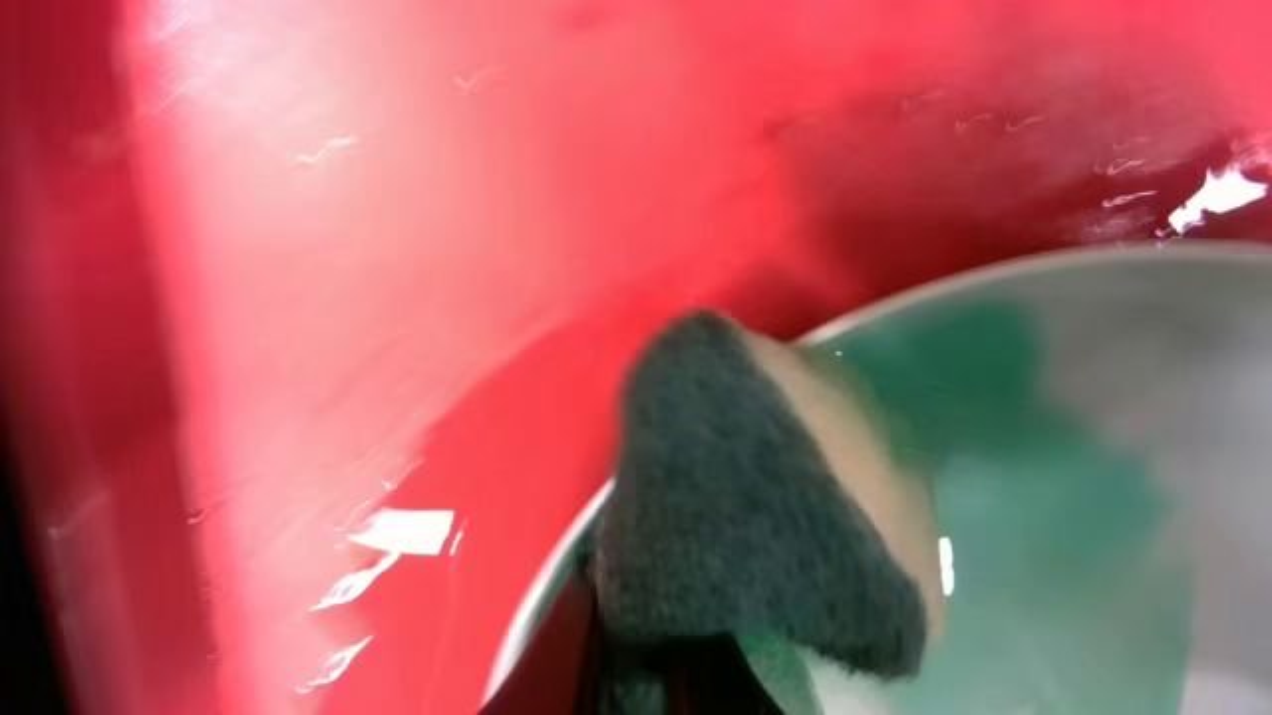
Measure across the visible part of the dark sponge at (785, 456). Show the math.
Actual size ≈ 3.9 cm
Endpoints: (762, 634), (799, 352)
Apparent size = sqrt((799 - 762)^2 + (634 - 352)^2) = 284 px
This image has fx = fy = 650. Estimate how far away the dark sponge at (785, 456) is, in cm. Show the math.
Depth = focal length * actual size / apparent size = 650 * 3.9 / 284 = 8.9 cm
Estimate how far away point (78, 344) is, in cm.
9.7
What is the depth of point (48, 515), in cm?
10.4
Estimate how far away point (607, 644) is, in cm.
7.6
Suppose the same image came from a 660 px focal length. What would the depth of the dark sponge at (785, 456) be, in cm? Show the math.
Depth = focal length * actual size / apparent size = 660 * 3.9 / 284 = 9.1 cm
